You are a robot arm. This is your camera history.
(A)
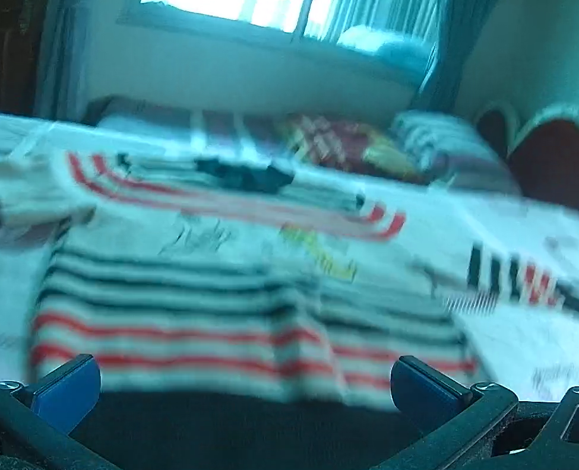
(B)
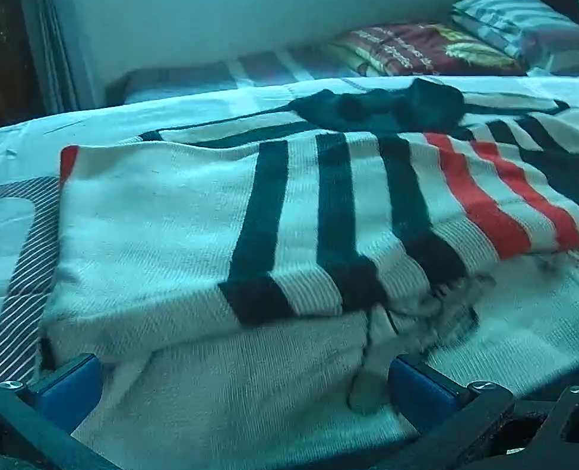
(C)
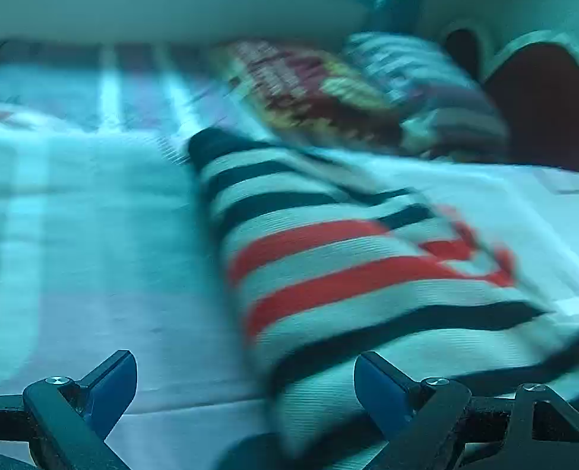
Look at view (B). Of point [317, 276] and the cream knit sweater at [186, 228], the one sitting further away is the cream knit sweater at [186, 228].
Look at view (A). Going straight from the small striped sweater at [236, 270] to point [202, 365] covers 0.15 m.
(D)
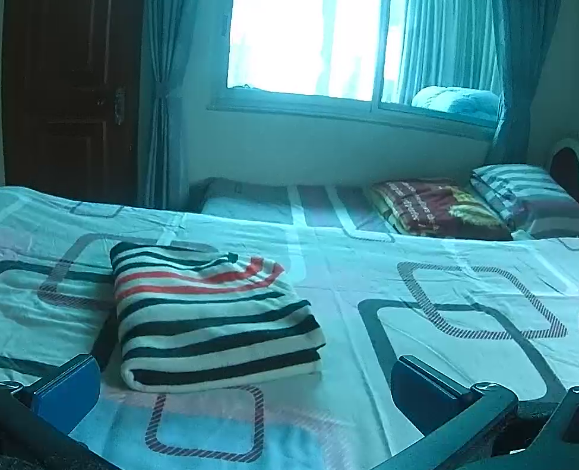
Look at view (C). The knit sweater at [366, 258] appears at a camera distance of 0.22 m.
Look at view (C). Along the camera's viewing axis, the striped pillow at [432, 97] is 1.40 m out.
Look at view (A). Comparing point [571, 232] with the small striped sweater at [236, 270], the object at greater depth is point [571, 232].
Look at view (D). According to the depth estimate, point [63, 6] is 1.84 m from the camera.
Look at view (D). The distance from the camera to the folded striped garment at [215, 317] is 0.45 m.
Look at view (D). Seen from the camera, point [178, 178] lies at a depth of 2.08 m.
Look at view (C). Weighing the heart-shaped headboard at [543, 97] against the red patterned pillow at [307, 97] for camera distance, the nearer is the red patterned pillow.
